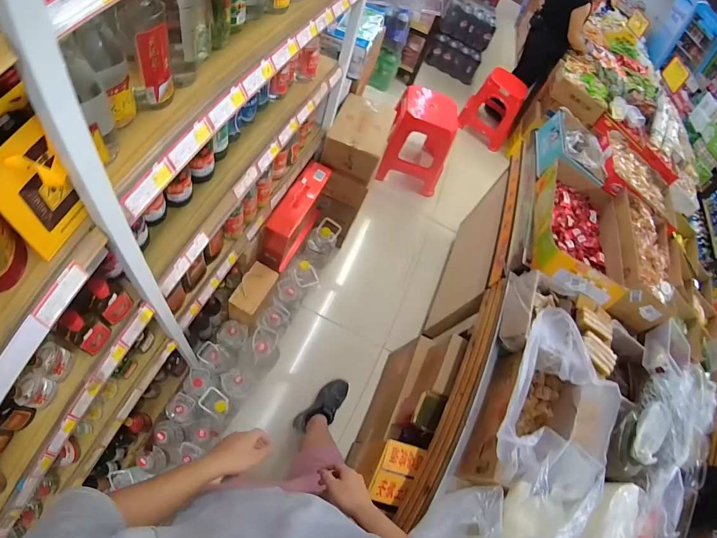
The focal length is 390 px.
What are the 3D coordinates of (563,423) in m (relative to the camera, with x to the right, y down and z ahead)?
(0.614, 0.439, 0.951)

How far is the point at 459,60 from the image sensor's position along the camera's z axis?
2600mm

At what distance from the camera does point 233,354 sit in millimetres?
1479

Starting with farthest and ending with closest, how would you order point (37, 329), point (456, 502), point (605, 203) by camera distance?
point (605, 203) → point (456, 502) → point (37, 329)

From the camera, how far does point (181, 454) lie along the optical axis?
3.938ft

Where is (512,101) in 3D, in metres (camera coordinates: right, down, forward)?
(1.041, -1.025, 2.209)

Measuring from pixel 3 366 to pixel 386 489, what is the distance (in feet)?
3.49

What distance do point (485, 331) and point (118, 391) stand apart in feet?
3.36

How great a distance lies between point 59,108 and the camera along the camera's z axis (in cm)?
23.2

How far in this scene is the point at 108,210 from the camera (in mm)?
383

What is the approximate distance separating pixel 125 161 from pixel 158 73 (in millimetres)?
137

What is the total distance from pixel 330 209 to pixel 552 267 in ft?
3.23

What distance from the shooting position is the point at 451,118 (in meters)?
1.95

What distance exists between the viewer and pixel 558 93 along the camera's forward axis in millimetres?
1980

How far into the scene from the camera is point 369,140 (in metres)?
1.38

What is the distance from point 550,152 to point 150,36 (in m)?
1.27

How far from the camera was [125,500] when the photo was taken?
42.2 cm

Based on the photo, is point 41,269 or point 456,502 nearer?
point 41,269

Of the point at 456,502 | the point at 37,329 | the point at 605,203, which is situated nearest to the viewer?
the point at 37,329

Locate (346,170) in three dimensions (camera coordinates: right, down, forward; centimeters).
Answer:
(-3.8, -37.0, 145.0)

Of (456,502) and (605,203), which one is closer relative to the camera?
(456,502)

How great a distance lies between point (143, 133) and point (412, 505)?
1042 millimetres
